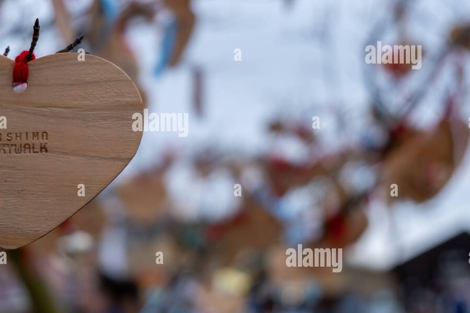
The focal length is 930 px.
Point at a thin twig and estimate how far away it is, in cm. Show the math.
Location: (35, 37)
Edges: (29, 60), (37, 18)
Span in pixels = √((37 - 29)² + (60 - 18)²) = 43 px
Physical span ≈ 1.5 cm
Depth = focal length · physical span / span in pixels = 930 · 1.5 / 43 = 32.4 cm
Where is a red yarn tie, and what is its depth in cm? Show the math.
Location: (21, 71)
Edges: (17, 91), (26, 51)
Span in pixels = √((26 - 17)² + (91 - 51)²) = 41 px
Physical span ≈ 1.5 cm
Depth = focal length · physical span / span in pixels = 930 · 1.5 / 41 = 34.0 cm
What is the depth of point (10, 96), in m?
0.338
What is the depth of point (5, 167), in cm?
34.2
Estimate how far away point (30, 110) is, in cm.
33.8
